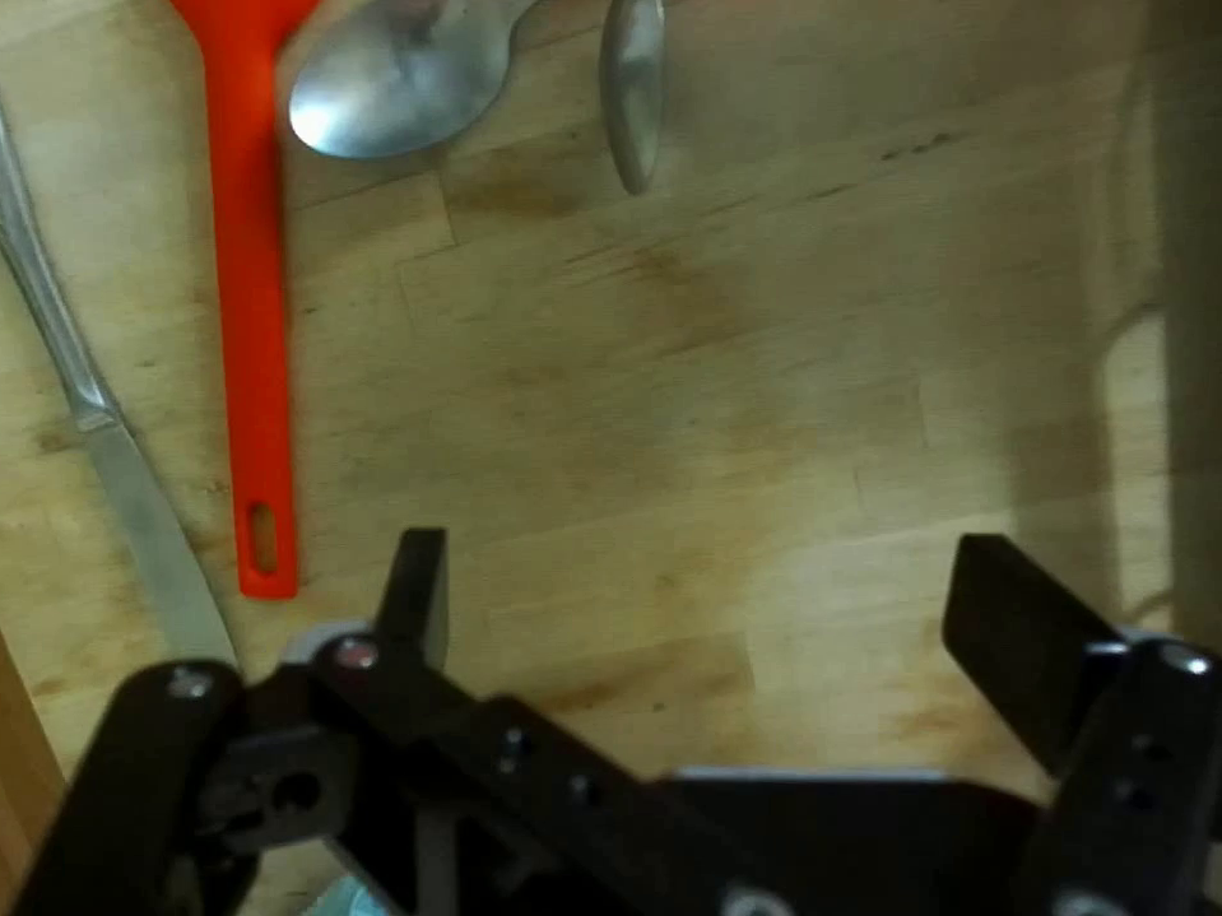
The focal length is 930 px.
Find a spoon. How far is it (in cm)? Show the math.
Pixel: (400, 78)
Edges: (296, 79), (505, 79)
Size in the image = 505 - 296 = 209 px
Real size ≈ 5.6 cm
Distance = focal length * real size / size in the image = 930 * 5.6 / 209 = 24.9 cm
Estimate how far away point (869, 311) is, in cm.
26.7
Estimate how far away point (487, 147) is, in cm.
27.1
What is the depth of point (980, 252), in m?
0.259
